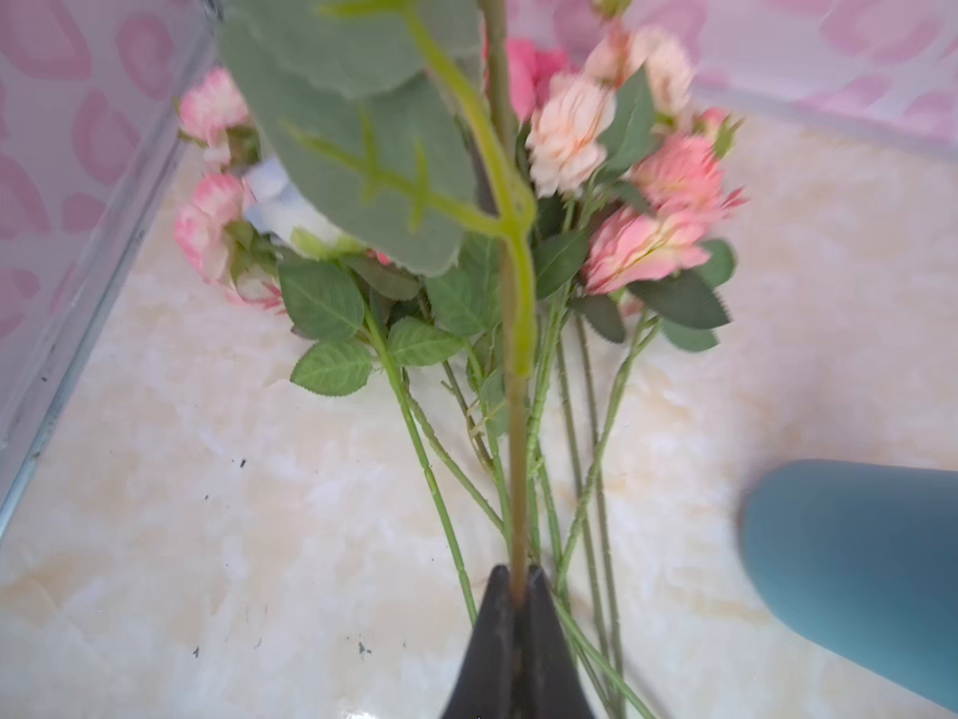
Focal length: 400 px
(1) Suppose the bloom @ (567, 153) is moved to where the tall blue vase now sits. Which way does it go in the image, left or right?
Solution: Right.
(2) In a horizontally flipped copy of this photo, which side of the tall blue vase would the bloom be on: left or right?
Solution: Right.
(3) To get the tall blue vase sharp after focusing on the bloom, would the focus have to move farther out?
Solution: No.
